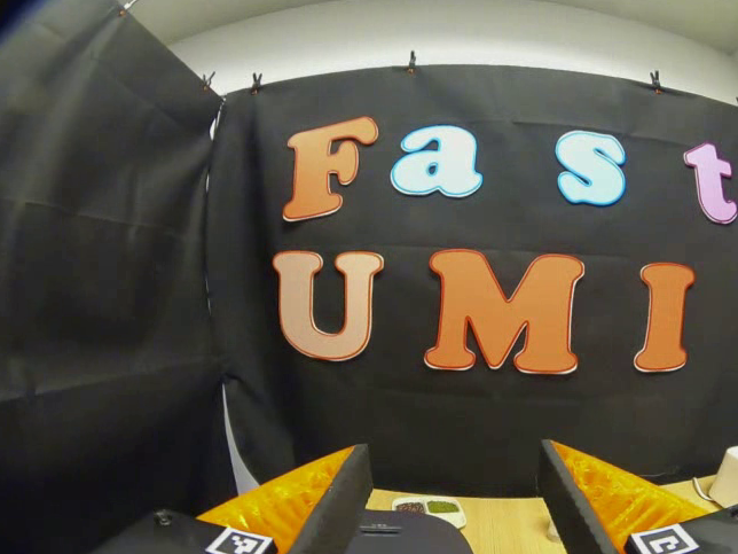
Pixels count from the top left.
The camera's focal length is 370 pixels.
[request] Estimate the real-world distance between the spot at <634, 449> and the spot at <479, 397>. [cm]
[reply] 45.9 centimetres
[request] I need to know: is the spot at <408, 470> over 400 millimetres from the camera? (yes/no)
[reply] yes
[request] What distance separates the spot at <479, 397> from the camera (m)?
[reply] 0.802 metres
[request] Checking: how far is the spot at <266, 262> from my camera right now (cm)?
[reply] 105.9 centimetres
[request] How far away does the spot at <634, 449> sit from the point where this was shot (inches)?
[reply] 25.7 inches
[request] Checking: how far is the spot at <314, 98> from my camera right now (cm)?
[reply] 105.9 centimetres
